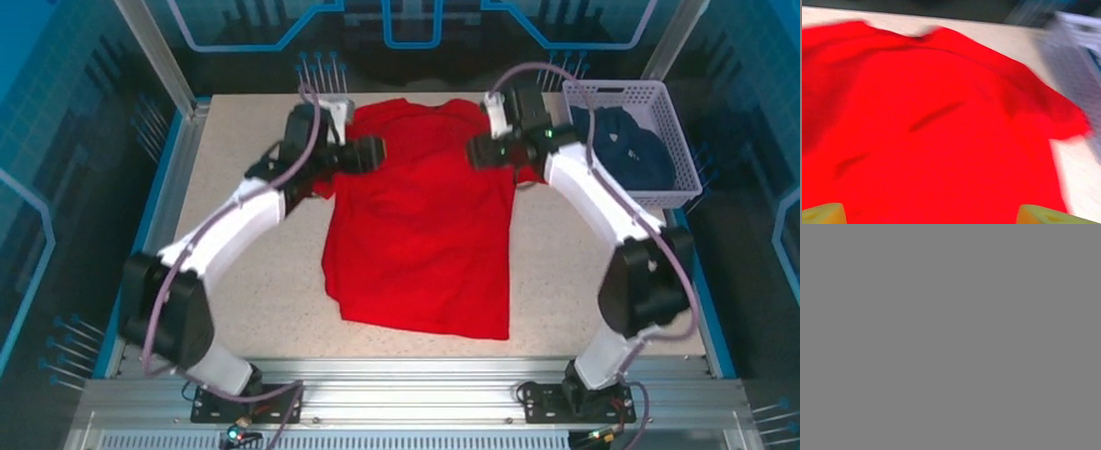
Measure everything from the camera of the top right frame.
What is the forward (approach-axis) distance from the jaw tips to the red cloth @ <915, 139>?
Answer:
22.3 cm more.
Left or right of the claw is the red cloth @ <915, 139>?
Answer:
From what I can see, left.
